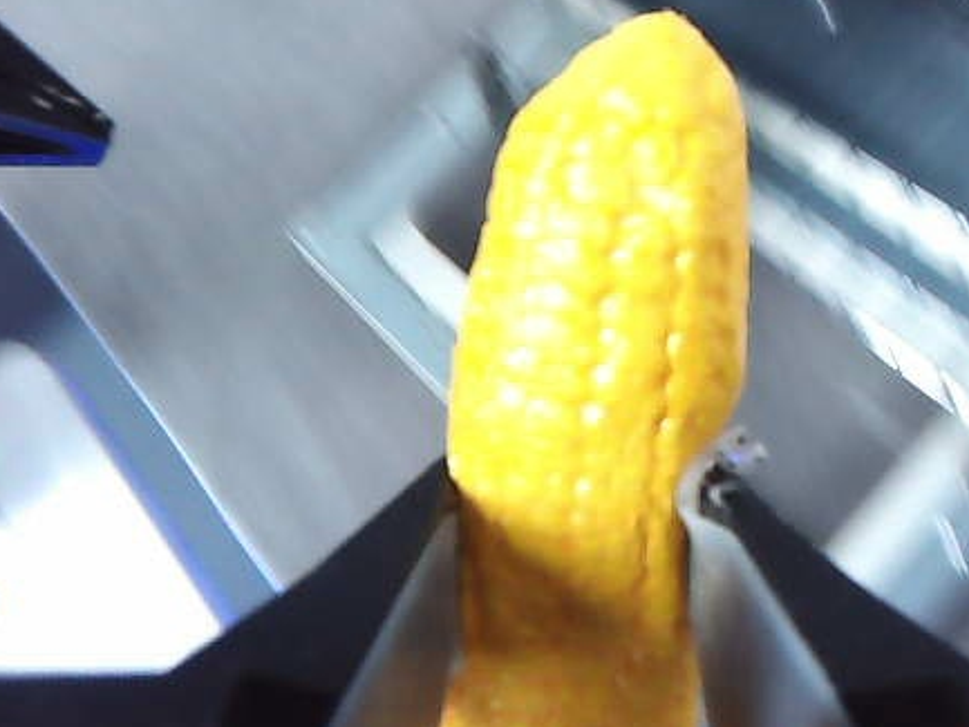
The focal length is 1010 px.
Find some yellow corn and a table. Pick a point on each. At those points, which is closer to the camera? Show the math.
Yellow corn: at (605, 338), depth: about 11.1 cm
Table: at (184, 162), depth: about 53.3 cm
Depths: 11.1 < 53.3
Closer: yellow corn
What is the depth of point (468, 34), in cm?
52.5
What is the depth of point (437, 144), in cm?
49.9
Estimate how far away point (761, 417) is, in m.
0.407
